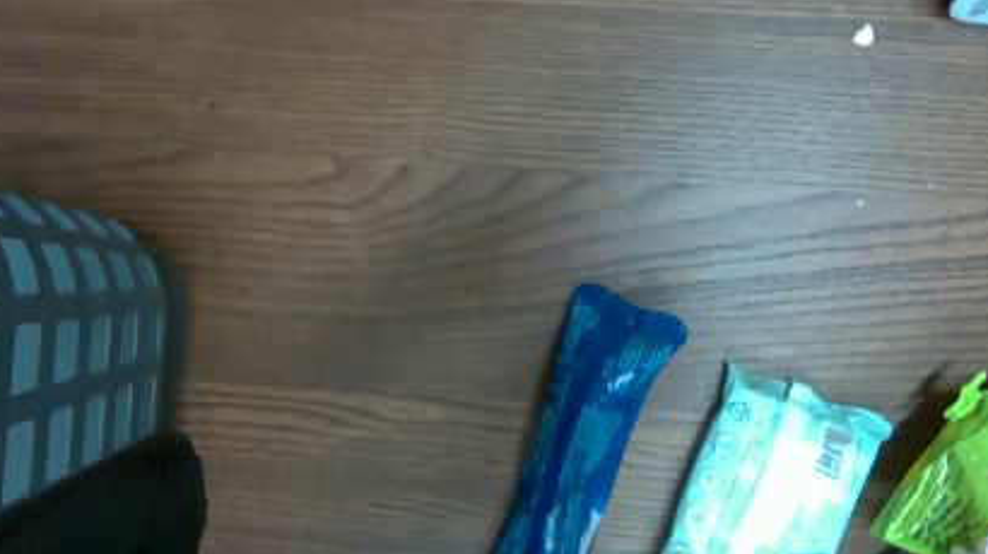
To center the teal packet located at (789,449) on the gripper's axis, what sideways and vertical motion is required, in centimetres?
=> right by 8.9 / down by 19.8
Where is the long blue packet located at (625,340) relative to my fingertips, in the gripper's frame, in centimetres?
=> right by 1.0 / down by 15.4 / forward by 23.9
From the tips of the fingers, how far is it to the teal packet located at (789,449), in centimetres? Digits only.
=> 30.4
